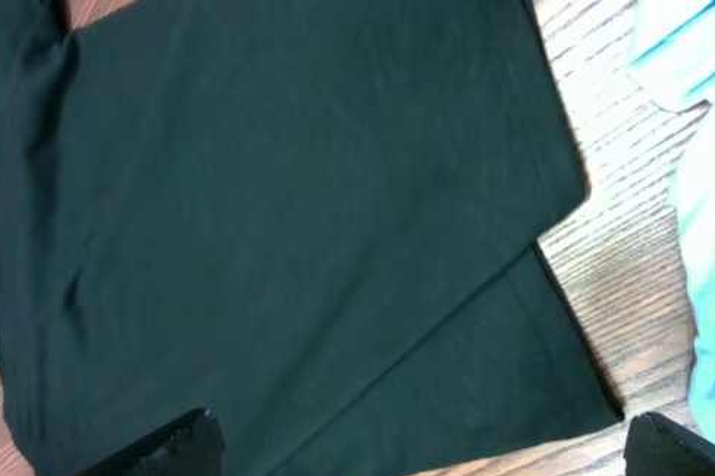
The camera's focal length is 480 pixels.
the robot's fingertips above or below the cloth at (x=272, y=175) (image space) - below
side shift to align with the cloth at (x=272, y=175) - left 9.5 centimeters
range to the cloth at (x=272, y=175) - 29.6 centimeters
